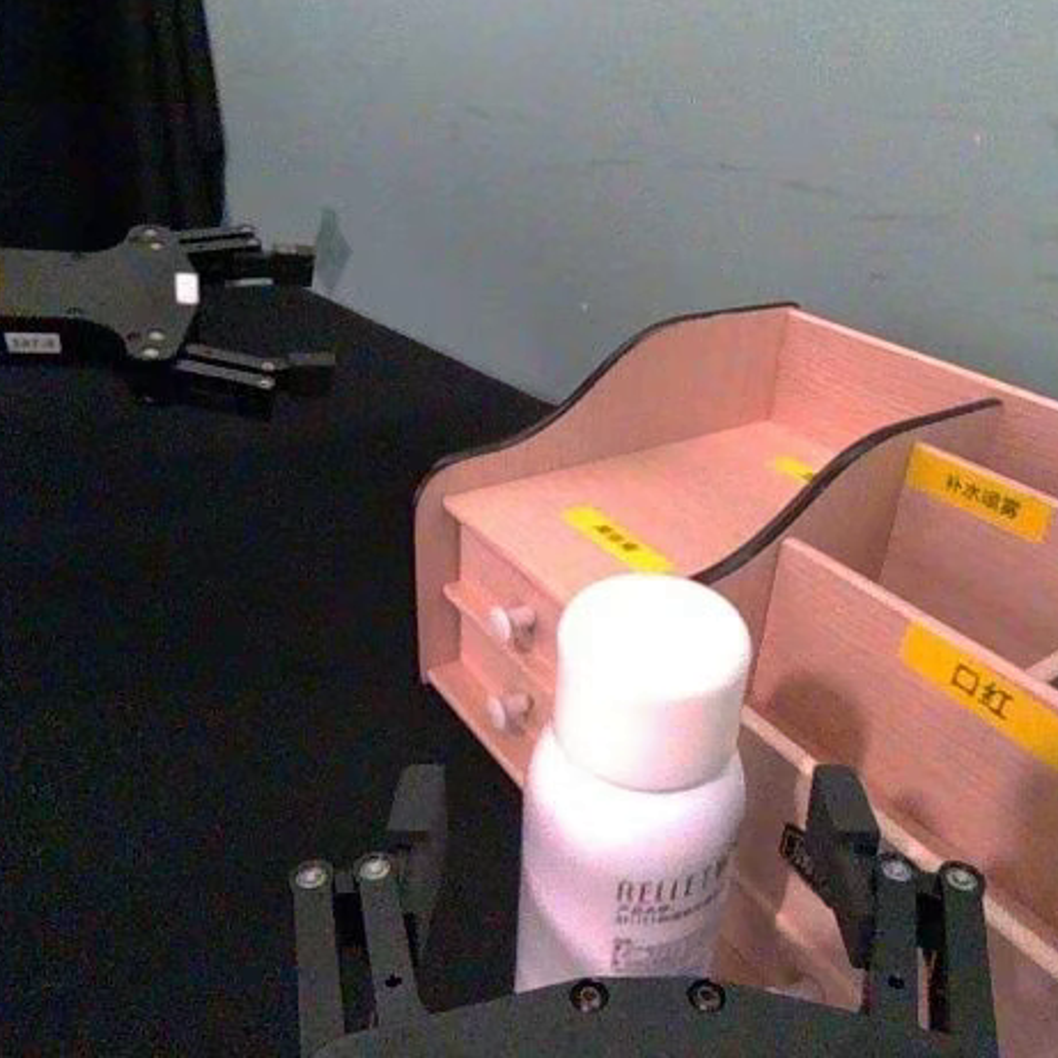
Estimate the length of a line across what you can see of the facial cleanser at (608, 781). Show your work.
Physical size ≈ 4.1 cm
Endpoints: (529, 778), (744, 788)
Size in the image = √((744 − 529)² + (788 − 778)²) = 215 px
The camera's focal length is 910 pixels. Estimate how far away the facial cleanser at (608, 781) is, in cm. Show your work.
Distance = focal length × physical size / size in the image = 910 × 4.1 / 215 = 17.4 cm
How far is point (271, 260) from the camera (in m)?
0.406
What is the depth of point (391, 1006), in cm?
11.4
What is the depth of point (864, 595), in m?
0.256
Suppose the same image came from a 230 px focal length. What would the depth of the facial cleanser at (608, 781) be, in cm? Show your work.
Distance = focal length × physical size / size in the image = 230 × 4.1 / 215 = 4.4 cm
